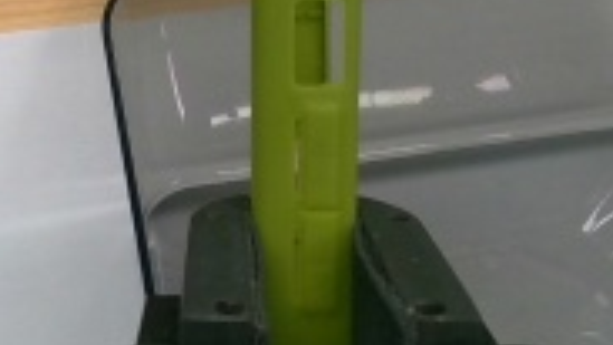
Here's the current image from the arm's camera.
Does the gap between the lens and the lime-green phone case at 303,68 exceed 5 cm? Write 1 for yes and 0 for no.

1

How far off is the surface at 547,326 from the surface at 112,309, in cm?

14.0

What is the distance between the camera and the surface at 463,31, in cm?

31.0

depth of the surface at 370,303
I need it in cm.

8.9

